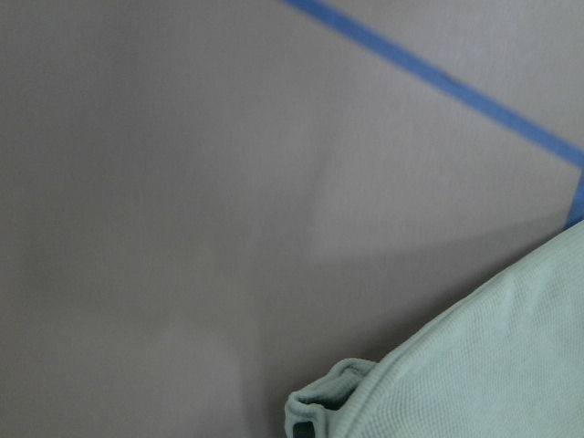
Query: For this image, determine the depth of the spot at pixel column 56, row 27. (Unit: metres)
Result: 0.200 m
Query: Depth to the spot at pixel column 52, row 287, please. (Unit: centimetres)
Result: 19.3 cm
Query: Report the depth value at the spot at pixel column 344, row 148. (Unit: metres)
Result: 0.222 m
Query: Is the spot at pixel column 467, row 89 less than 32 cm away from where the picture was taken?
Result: yes
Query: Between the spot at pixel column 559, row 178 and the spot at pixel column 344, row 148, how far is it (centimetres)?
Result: 13.0 cm
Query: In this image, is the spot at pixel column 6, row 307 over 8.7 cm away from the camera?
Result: yes
